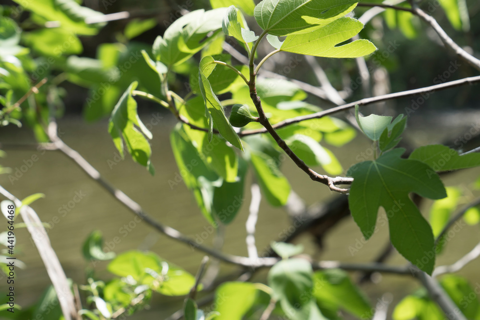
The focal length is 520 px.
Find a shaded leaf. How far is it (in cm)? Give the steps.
Location: (330, 40)
Edges: (282, 44), (369, 41)
Apparent size = sqrt((369 - 282)^2 + (44 - 41)^2) = 87 px
Real size: about 7.4 cm
Depth = focal length * real size / apparent size = 520 * 7.4 / 87 = 44.2 cm
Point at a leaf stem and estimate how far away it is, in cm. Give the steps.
Location: (255, 50)
Edges: (250, 72), (264, 30)
Apparent size = sqrt((264 - 250)^2 + (72 - 30)^2) = 44 px
Real size: about 3.7 cm
Depth = focal length * real size / apparent size = 520 * 3.7 / 44 = 43.7 cm
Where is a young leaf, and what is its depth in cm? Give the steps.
Location: (396, 202)
Edges: (374, 161), (431, 272)
Apparent size = sqrt((431 - 374)^2 + (272 - 161)^2) = 125 px
Real size: about 11.1 cm
Depth = focal length * real size / apparent size = 520 * 11.1 / 125 = 46.2 cm
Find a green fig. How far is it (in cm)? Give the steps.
Location: (241, 116)
Edges: (230, 114), (258, 119)
Apparent size = sqrt((258 - 230)^2 + (119 - 114)^2) = 28 px
Real size: about 2.4 cm
Depth = focal length * real size / apparent size = 520 * 2.4 / 28 = 44.6 cm
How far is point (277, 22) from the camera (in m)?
0.430
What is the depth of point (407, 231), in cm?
46.1
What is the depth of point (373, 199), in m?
0.461
